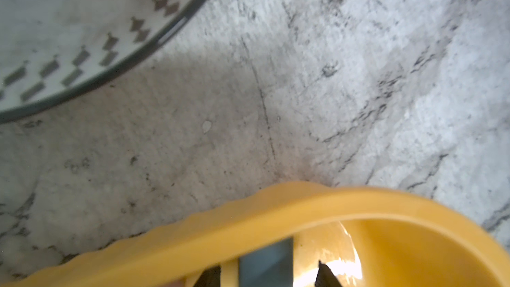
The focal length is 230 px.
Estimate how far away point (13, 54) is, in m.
0.085
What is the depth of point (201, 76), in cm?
9.9
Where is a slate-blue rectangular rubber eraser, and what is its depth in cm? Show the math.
Pixel: (266, 265)
Edges: (238, 278), (292, 277)
Span in pixels = √((292 - 238)² + (278 - 277)²) = 54 px
Real span ≈ 2.3 cm
Depth = focal length · real span / span in pixels = 230 · 2.3 / 54 = 9.8 cm
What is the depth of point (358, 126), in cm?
10.8
